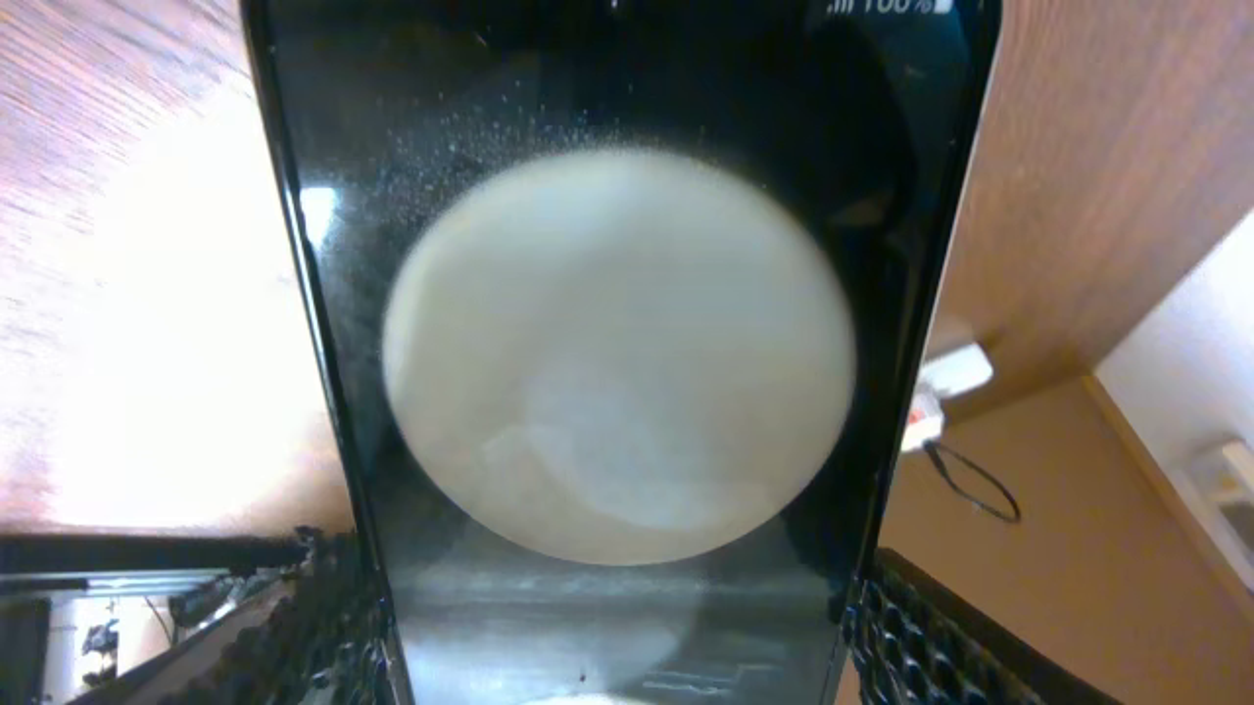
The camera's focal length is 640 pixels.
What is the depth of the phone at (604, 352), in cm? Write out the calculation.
Actual size ≈ 7.1 cm
Edge pixels: (318, 352), (921, 352)
Size in pixels = 921 - 318 = 603 px
Depth = focal length × actual size / size in pixels = 640 × 7.1 / 603 = 7.5 cm
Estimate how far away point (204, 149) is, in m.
0.167
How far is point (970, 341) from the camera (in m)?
0.548
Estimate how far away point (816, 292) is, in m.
0.071
